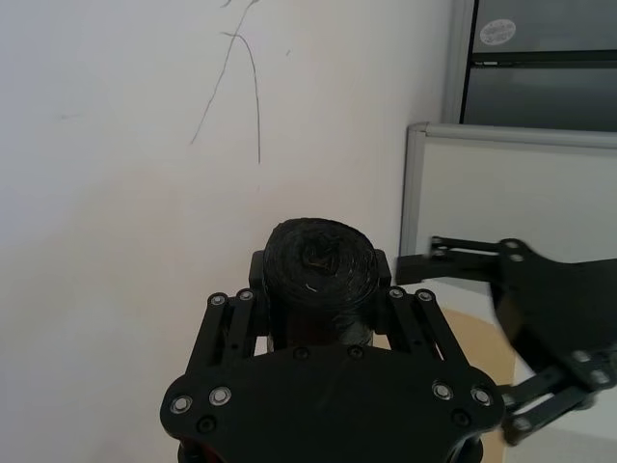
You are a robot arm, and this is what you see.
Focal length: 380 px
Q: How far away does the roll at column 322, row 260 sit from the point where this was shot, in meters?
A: Close to 0.159 meters.
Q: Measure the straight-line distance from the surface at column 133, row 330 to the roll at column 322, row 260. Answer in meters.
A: Somewhere around 0.186 meters.
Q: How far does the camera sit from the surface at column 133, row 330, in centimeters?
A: 27.5 centimeters, roughly.
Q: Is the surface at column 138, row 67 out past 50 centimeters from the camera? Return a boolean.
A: false
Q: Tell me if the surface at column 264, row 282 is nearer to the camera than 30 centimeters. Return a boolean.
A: true
